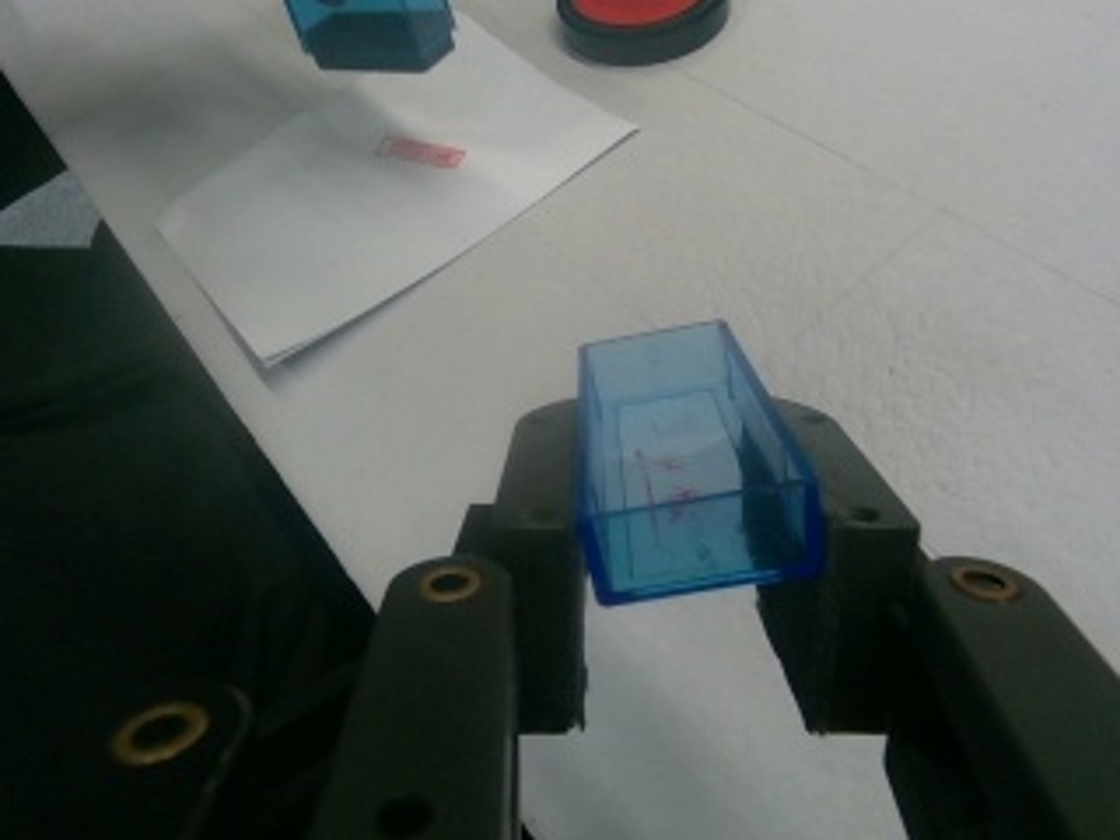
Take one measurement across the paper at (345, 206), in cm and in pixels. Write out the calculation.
Physical size ≈ 14.7 cm
Edge pixels: (212, 296), (541, 77)
Size in pixels = √((541 − 212)² + (296 − 77)²) = 395 px
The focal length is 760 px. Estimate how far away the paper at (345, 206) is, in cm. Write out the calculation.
Depth = focal length × physical size / size in pixels = 760 × 14.7 / 395 = 28.3 cm
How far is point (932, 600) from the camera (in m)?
0.070
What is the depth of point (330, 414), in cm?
22.6
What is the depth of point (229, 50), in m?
0.340
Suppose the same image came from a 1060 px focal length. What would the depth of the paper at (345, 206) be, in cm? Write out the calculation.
Depth = focal length × physical size / size in pixels = 1060 × 14.7 / 395 = 39.4 cm
